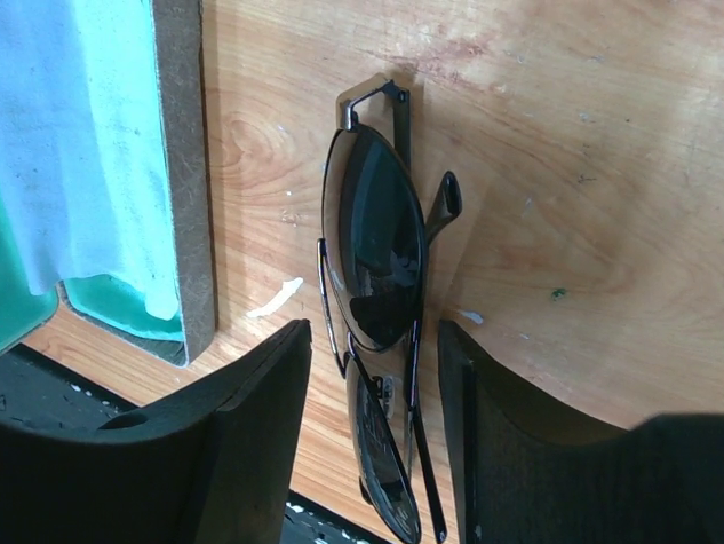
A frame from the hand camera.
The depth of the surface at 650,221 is 0.11 m.
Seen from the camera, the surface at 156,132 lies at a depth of 0.16 m.
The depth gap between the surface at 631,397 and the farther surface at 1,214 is 0.05 m.
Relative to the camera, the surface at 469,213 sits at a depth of 0.13 m.
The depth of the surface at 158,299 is 0.18 m.
